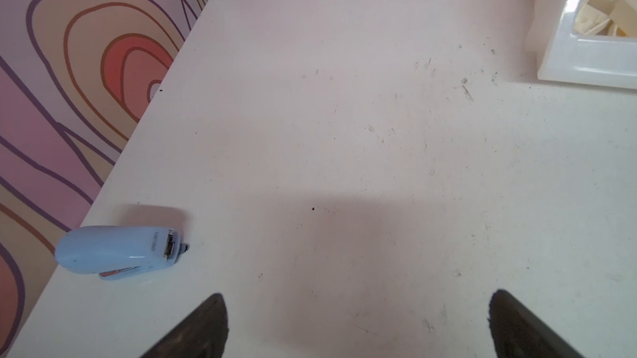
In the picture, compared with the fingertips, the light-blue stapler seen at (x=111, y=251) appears higher.
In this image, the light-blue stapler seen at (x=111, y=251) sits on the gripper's left.
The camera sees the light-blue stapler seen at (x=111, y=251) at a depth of 15.8 cm.
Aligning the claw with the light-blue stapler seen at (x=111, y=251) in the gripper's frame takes 14.6 cm to the left and 2.9 cm down.
